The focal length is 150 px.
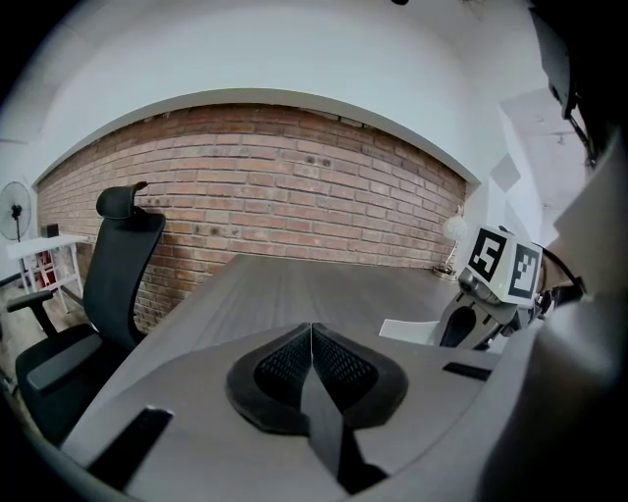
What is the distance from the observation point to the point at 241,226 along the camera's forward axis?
0.60m

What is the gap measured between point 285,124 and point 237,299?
70.0 cm

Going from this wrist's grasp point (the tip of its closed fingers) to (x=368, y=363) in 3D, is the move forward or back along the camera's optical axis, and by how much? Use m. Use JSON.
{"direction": "back", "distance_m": 0.054}

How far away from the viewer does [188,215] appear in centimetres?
54.7

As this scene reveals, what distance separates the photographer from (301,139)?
0.55 m

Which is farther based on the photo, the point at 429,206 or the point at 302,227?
the point at 429,206

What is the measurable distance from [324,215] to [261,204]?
275 millimetres

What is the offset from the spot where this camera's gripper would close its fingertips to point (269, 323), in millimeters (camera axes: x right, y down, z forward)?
(-83, 73, 137)

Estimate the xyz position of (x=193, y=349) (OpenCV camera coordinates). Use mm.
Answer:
(-164, 136, 153)

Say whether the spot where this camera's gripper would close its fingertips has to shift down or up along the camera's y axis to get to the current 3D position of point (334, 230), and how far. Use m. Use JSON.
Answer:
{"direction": "up", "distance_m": 0.153}

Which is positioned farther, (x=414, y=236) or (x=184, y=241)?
(x=414, y=236)

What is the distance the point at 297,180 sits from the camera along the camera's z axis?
1.940 ft

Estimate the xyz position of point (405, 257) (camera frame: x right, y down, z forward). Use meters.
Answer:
(0.539, 0.027, 0.764)

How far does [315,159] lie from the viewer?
57.9 cm

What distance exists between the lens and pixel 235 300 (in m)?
0.29

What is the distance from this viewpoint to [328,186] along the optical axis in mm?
616

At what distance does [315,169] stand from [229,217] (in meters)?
0.42

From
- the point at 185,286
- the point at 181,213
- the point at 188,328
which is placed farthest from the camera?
the point at 185,286

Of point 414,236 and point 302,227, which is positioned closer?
point 302,227

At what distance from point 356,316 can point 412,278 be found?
18.12 inches

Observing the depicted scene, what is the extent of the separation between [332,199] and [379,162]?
0.31 meters

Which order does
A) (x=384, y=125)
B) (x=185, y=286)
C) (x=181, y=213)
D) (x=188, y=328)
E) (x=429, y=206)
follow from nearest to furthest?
(x=188, y=328) → (x=384, y=125) → (x=181, y=213) → (x=185, y=286) → (x=429, y=206)

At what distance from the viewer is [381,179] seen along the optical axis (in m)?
0.64

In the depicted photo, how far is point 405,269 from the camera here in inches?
29.09

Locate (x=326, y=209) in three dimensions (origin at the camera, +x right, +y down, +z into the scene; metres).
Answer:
(0.066, -0.192, 0.638)

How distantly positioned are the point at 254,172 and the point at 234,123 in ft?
0.86

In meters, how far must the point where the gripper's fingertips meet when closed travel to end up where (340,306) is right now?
0.24
